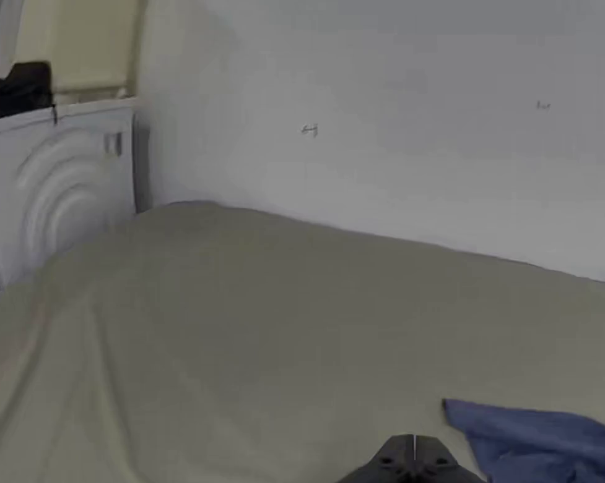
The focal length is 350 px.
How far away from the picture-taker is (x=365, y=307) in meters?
0.59

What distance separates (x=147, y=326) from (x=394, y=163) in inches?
29.56

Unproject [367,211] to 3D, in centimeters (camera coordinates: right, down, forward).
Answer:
(18.9, -8.9, 103.2)

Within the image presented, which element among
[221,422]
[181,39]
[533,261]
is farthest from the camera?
[181,39]

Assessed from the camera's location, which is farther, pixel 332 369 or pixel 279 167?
pixel 279 167

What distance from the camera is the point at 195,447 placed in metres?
0.32

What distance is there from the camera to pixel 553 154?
78.9cm

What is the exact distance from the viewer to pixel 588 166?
757 millimetres

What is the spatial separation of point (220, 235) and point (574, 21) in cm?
111.7

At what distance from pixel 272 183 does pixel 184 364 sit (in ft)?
2.46

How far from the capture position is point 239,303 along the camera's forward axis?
59.1 cm

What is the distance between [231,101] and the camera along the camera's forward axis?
1073mm

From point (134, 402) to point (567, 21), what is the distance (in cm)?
123.9

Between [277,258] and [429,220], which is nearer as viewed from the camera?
[277,258]

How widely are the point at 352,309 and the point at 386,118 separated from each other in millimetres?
595

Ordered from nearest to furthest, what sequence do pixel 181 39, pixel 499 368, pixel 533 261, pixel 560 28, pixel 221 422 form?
pixel 221 422
pixel 499 368
pixel 560 28
pixel 533 261
pixel 181 39

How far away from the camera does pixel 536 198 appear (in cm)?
84.3

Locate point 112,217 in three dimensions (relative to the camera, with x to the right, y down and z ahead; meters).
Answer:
(-0.627, -0.092, 1.075)

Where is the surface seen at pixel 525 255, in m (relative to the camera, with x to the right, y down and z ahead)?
(0.658, 0.028, 0.900)

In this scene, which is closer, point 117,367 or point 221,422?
point 221,422

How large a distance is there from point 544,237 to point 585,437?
76.2 centimetres

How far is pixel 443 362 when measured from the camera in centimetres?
44.6

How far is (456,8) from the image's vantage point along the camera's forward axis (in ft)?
2.53
